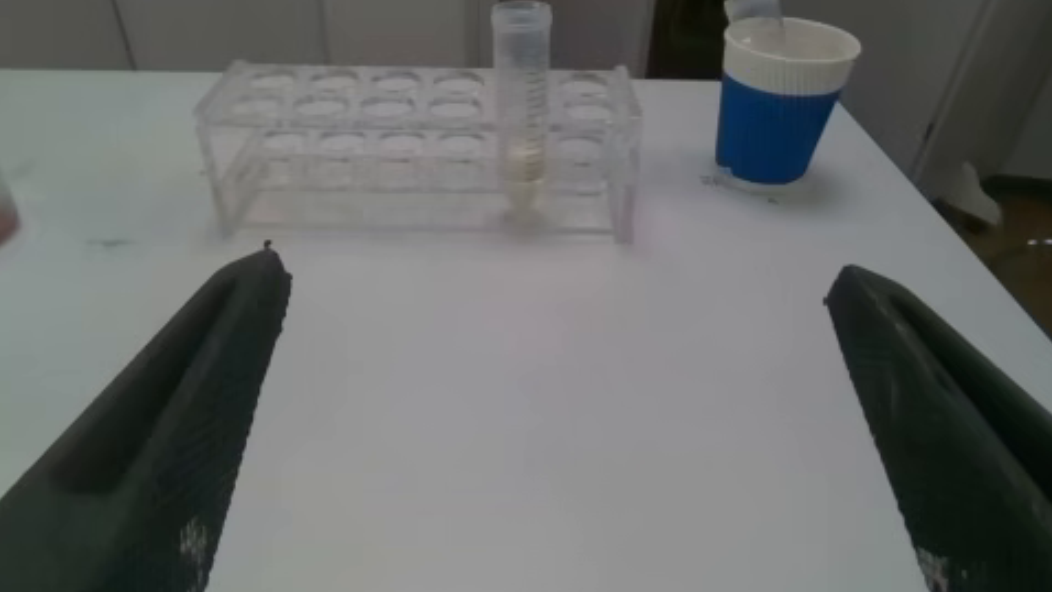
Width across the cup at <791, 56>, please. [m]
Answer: Close to 0.061 meters.
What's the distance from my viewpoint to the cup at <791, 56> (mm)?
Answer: 433 millimeters, roughly.
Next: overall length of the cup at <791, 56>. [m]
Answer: Roughly 0.101 meters.
